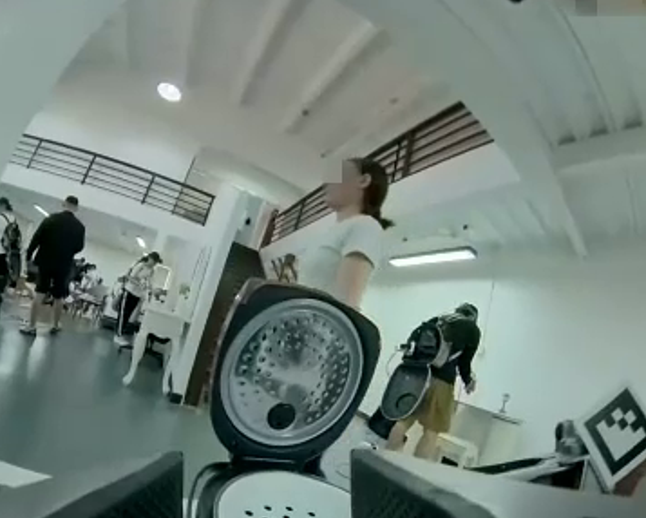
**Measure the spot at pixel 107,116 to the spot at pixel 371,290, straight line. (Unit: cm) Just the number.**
622

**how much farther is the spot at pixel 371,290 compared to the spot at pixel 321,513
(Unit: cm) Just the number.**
414

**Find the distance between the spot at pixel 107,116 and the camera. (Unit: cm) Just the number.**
448

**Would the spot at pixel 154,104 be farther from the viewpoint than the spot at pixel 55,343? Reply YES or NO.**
YES

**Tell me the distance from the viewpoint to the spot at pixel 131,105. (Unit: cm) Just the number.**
469

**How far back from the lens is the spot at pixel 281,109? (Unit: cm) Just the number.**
571

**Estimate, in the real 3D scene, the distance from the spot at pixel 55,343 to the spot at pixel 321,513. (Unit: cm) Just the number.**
356

